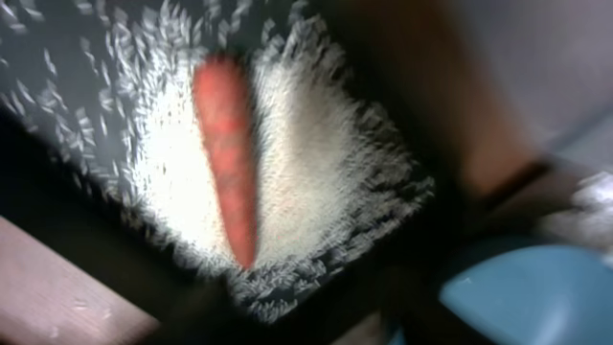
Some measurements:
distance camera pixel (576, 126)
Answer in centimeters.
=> about 22.8 cm
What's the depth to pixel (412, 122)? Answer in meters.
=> about 0.208 m
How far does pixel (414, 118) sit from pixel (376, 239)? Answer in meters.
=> about 0.091 m
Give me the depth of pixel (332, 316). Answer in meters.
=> about 0.222 m
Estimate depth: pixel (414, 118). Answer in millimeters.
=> about 208 mm
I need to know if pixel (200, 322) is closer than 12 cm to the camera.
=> yes
